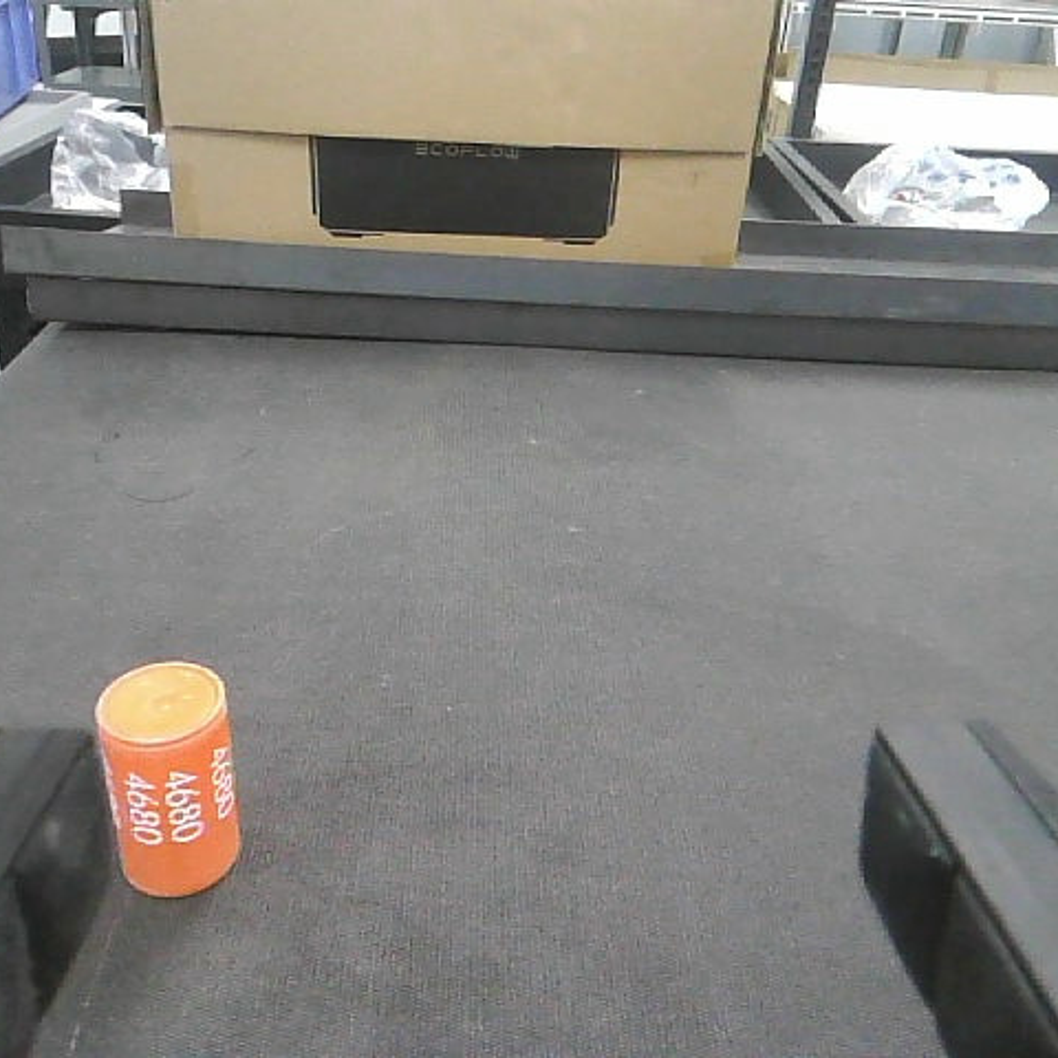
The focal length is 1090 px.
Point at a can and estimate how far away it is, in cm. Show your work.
Position in the image: (164, 728)
Endpoints: (154, 663), (189, 894)
Apparent span = sqrt((189 - 154)**2 + (894 - 663)**2) = 234 px
True span ~ 8.7 cm
Distance = focal length * true span / apparent span = 1090 * 8.7 / 234 = 40.5 cm
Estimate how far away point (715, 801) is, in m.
0.472
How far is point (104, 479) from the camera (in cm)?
69.2
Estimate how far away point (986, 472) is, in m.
0.746
